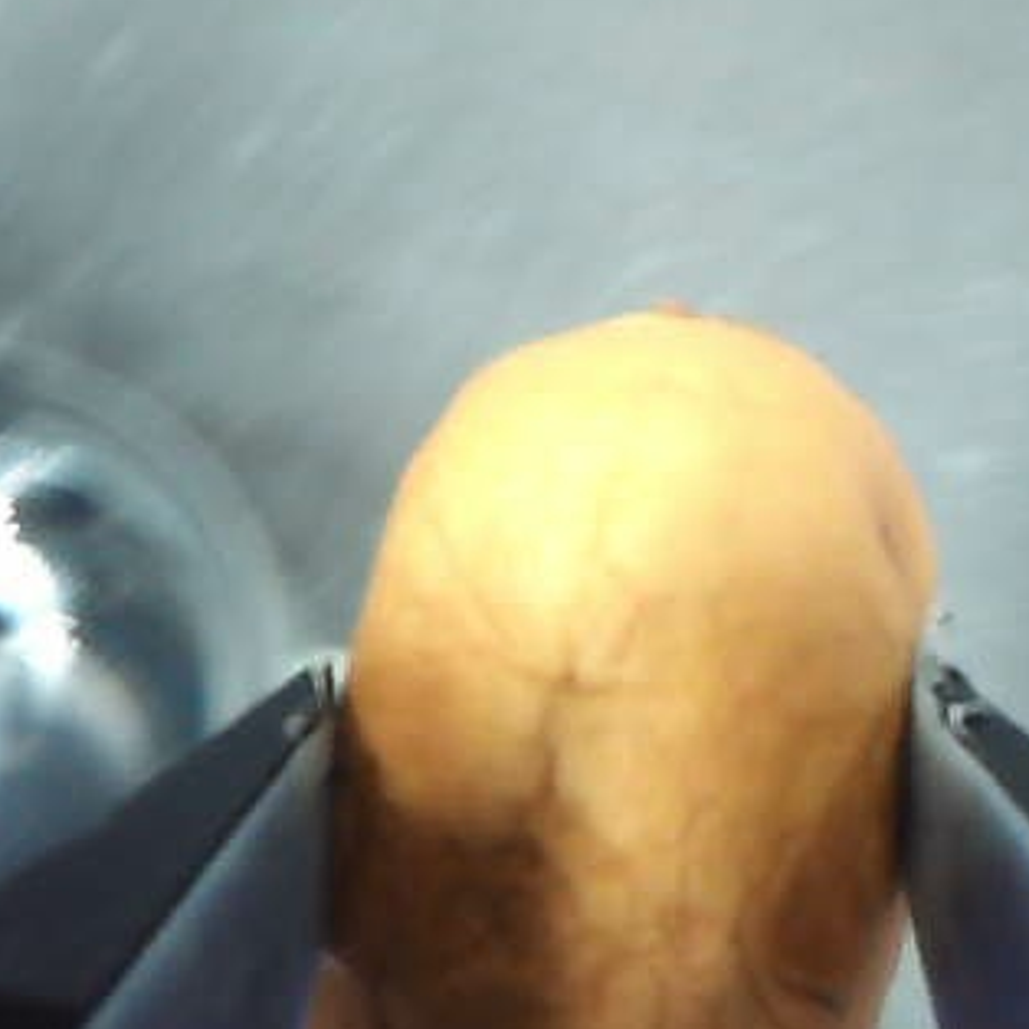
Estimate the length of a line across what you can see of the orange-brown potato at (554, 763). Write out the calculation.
True size ≈ 4.5 cm
Opposite edges: (340, 736), (896, 807)
Apparent size = sqrt((896 - 340)^2 + (807 - 736)^2) = 561 px
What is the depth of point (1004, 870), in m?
0.101
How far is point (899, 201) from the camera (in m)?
0.626
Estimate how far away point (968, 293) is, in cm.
60.5
